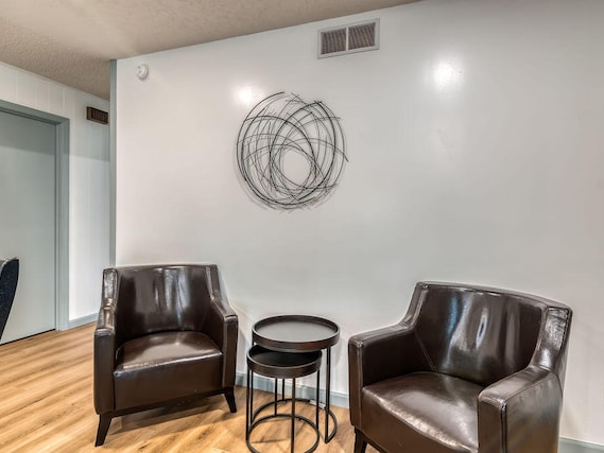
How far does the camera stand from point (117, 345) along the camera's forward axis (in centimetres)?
210

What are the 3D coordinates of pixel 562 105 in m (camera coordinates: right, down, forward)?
(1.31, -0.61, 1.85)

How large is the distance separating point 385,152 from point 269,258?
3.34 ft

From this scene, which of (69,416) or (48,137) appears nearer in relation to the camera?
(69,416)

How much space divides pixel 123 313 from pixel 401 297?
5.62 ft

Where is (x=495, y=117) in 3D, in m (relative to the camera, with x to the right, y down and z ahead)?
(1.03, -0.59, 1.97)

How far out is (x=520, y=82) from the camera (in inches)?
75.6

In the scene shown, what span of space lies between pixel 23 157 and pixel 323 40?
2.87m

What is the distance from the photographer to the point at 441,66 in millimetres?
2061

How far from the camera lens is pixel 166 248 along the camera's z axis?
9.07 ft

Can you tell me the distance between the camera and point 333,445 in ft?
6.26

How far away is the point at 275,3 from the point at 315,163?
3.13 feet

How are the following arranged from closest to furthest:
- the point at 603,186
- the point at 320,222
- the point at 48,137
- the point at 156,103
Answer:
the point at 603,186, the point at 320,222, the point at 156,103, the point at 48,137

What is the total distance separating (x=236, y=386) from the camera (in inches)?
100

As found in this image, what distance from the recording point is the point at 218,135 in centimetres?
257

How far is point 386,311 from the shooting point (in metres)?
2.19

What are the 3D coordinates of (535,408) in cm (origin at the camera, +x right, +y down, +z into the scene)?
(80, 63, 126)

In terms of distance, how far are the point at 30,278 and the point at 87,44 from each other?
2.14 metres

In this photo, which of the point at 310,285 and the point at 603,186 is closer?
the point at 603,186

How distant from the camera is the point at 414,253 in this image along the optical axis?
213cm

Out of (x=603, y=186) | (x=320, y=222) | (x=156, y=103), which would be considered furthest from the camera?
(x=156, y=103)

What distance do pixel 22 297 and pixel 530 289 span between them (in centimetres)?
395
